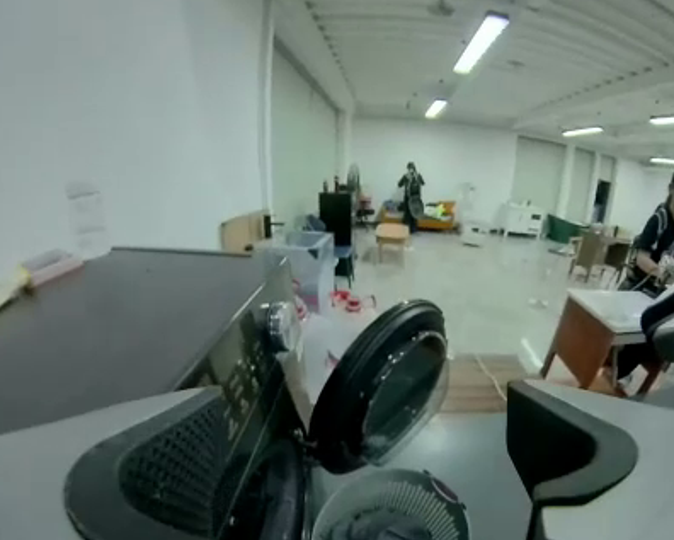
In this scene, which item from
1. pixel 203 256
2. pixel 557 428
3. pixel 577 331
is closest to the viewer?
pixel 557 428

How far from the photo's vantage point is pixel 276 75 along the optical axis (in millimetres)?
2191

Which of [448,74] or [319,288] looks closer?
[319,288]

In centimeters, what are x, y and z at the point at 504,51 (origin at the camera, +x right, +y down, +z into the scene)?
(191.8, -260.0, 207.9)

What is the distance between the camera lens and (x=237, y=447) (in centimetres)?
20.8

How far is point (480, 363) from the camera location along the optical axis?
1.492 meters

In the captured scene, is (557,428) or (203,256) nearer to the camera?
(557,428)

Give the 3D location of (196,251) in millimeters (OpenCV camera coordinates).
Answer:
(-246, -32, 427)

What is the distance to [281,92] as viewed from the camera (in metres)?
2.353

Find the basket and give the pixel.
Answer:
(446,517)

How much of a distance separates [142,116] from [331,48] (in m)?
3.067

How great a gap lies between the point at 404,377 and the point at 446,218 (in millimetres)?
5709

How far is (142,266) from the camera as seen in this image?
1.184 ft

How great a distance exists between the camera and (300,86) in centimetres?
282.6

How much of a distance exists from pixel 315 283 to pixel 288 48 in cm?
260.7

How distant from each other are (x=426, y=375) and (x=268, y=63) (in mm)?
2268

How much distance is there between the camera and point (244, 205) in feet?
5.661

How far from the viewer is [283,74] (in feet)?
7.604
